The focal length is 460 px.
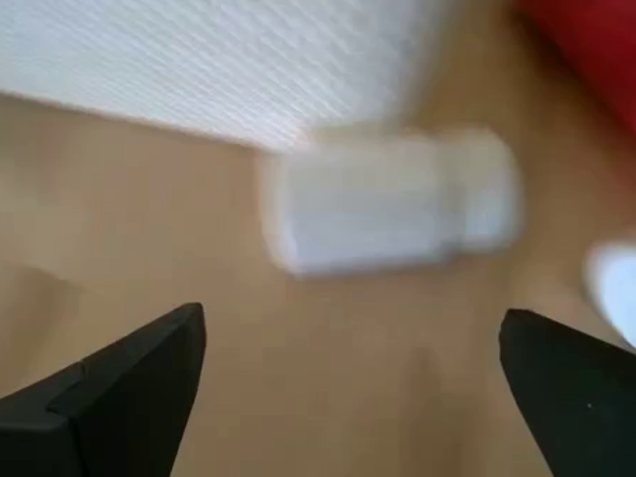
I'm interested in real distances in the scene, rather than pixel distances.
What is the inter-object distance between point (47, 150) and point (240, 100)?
0.092 metres

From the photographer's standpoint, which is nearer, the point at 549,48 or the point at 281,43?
the point at 281,43

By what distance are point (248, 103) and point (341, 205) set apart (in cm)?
4.7

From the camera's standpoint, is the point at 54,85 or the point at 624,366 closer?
the point at 624,366

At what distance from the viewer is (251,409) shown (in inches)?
6.10

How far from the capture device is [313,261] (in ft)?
0.527

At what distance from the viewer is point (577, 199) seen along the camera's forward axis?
0.573 ft

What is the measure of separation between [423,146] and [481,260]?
0.155 ft

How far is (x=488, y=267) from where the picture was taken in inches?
6.60

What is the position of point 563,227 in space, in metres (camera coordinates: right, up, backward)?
(0.092, 0.004, -0.171)

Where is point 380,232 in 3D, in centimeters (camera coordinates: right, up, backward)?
(2.1, 0.2, -15.6)

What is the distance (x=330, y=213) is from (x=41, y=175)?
0.122m

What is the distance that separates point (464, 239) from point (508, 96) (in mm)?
70

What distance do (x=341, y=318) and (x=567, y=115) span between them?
12.3cm

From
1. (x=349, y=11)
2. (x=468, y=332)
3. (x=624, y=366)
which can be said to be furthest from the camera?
(x=468, y=332)

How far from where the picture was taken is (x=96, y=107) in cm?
19.0

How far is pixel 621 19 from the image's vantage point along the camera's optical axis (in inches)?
6.32

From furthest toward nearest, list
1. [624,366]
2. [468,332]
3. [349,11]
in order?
[468,332] > [349,11] > [624,366]

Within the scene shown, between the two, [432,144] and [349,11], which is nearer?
[349,11]

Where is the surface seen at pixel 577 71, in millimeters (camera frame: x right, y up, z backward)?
(109, 70, -192)

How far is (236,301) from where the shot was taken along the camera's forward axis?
16.6cm

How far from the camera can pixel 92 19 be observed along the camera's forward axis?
0.134m

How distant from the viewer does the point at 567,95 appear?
0.188m
